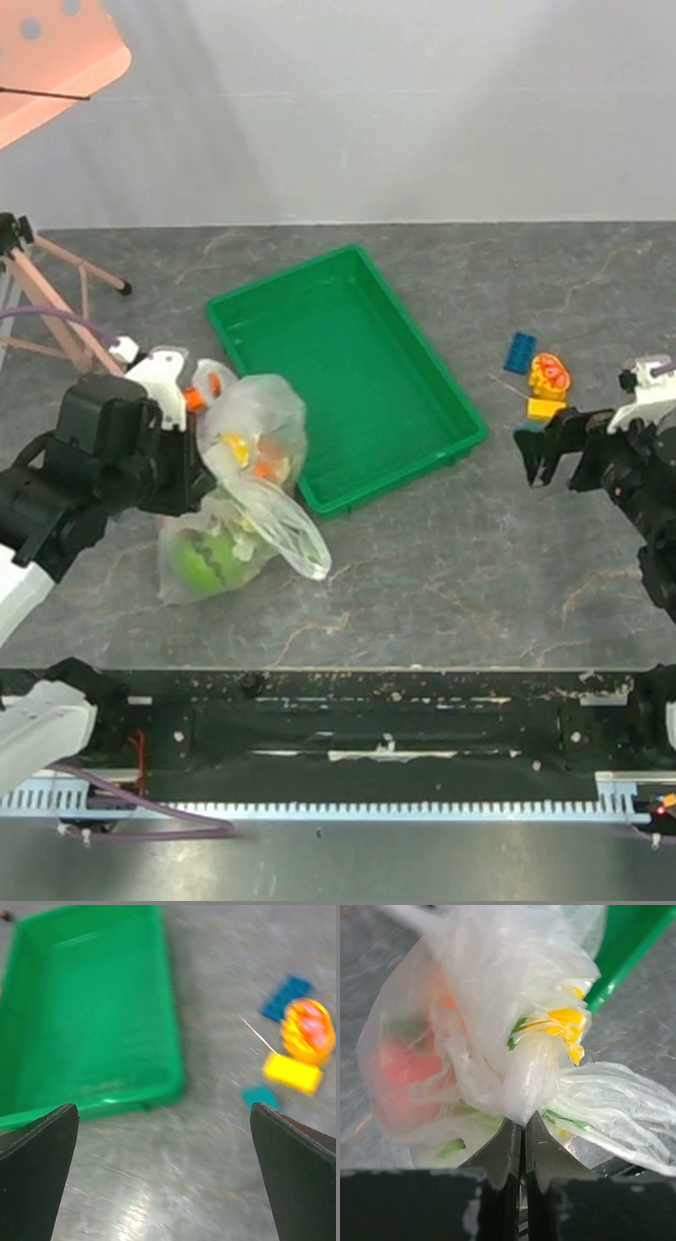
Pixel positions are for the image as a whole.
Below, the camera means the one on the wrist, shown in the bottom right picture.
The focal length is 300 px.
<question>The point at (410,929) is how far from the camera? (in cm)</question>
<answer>Looks like 31.1 cm.</answer>
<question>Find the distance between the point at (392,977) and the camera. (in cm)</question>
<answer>Looks like 30.2 cm.</answer>
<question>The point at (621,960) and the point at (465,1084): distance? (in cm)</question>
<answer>Estimated: 24.7 cm.</answer>
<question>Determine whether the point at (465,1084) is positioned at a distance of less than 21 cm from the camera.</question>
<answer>yes</answer>
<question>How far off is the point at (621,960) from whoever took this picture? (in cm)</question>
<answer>Its depth is about 30.2 cm.</answer>
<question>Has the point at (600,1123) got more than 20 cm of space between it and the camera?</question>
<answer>no</answer>
